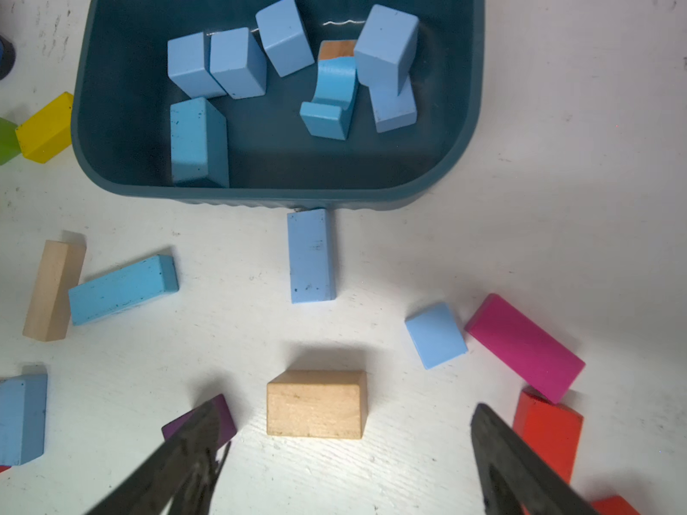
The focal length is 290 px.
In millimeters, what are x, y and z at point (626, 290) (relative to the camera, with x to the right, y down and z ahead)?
(177, 19, 178)

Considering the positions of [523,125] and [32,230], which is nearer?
[523,125]

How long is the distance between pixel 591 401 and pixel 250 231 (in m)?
0.251

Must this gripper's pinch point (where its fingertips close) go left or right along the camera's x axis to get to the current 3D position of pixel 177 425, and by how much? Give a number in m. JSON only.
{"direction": "left", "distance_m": 0.109}

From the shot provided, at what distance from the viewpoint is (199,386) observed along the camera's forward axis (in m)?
0.222

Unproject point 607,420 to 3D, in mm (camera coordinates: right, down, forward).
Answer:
(160, 92, 173)

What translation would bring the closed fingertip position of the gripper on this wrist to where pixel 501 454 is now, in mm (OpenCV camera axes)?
(40, -2, -20)

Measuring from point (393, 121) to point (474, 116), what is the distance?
2.79 inches

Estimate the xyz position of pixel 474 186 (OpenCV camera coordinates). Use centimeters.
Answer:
(9.1, -4.6, 20.0)

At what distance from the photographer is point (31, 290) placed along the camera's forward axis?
0.852 ft

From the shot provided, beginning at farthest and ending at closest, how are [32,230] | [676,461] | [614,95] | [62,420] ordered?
[32,230] → [62,420] → [614,95] → [676,461]

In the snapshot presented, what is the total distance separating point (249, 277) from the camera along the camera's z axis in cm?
22.3

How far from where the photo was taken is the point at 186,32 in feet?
0.776

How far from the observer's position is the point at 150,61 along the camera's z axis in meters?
0.227

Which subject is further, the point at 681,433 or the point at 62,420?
the point at 62,420

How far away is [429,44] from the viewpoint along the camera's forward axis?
0.693ft

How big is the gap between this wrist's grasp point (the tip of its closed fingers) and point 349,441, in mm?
123

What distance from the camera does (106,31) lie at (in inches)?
7.77

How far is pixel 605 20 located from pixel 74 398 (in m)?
0.482

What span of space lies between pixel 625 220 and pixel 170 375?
336 millimetres

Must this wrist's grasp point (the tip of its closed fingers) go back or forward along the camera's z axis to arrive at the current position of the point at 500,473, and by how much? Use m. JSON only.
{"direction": "back", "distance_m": 0.018}

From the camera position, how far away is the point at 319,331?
0.687 feet

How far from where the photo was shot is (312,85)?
0.225 meters

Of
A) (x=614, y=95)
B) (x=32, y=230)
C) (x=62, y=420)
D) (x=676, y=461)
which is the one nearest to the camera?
(x=676, y=461)

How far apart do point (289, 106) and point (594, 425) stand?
0.945ft

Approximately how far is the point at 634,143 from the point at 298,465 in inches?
11.88

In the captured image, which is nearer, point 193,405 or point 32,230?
point 193,405
